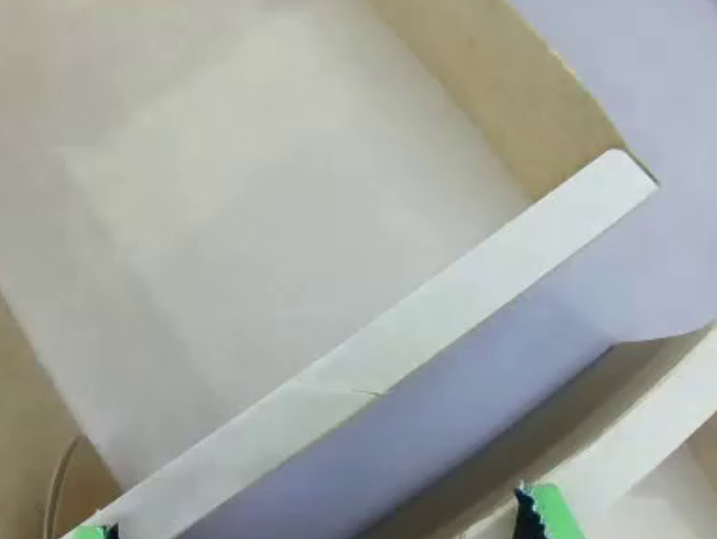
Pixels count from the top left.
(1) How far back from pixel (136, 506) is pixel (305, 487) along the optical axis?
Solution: 8.6 cm.
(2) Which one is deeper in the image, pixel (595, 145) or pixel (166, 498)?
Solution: Pixel (595, 145).
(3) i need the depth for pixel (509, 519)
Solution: 13.7 cm.
